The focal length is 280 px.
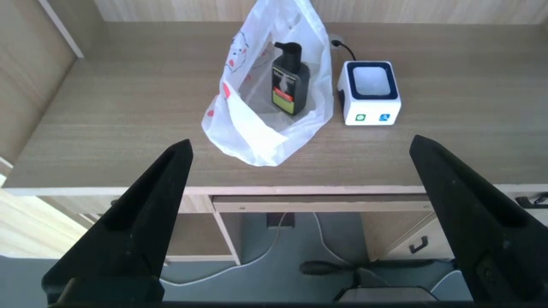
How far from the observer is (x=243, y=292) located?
960 mm

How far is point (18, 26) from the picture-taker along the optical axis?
1.554 feet

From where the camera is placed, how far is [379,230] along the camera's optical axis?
0.919 m

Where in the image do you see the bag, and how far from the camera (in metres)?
(257, 128), 0.395 metres

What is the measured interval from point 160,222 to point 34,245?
111.6cm

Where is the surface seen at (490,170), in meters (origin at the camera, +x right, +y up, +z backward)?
(0.360, -0.016, -0.469)

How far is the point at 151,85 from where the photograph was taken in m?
0.556

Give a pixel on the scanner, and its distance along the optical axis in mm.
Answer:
(371,92), 479 mm

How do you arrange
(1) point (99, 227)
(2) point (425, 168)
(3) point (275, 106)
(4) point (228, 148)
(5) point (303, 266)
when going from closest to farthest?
1. (1) point (99, 227)
2. (2) point (425, 168)
3. (4) point (228, 148)
4. (3) point (275, 106)
5. (5) point (303, 266)

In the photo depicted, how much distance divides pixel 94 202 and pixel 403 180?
519 mm

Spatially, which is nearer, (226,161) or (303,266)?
(226,161)

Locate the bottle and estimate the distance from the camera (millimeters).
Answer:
[288, 81], 457 millimeters

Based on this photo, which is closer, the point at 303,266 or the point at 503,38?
the point at 503,38

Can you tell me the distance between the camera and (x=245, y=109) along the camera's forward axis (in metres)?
0.394

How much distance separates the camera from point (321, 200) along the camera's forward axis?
0.503 meters

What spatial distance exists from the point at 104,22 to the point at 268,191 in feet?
1.931

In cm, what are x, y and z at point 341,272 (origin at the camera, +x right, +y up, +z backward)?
(23.7, -39.5, -99.9)

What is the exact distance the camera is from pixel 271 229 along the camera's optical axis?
108.1 cm

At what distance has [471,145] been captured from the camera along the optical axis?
0.494 m

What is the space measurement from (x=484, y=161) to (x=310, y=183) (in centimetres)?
30.5
